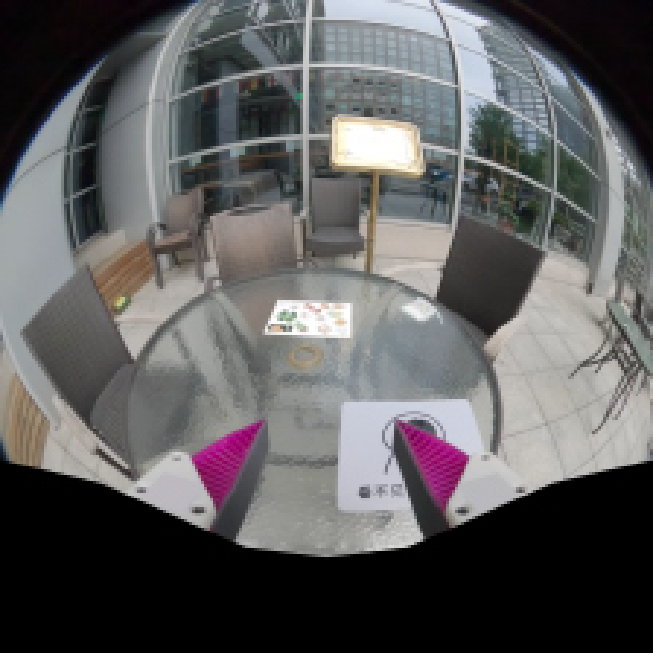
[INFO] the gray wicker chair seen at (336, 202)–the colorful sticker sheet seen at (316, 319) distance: 208.0 centimeters
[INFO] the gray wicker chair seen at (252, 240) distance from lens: 139.9 centimeters
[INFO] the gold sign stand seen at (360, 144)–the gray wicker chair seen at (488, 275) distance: 87.2 centimeters
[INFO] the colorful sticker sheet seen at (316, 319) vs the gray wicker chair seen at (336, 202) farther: the gray wicker chair
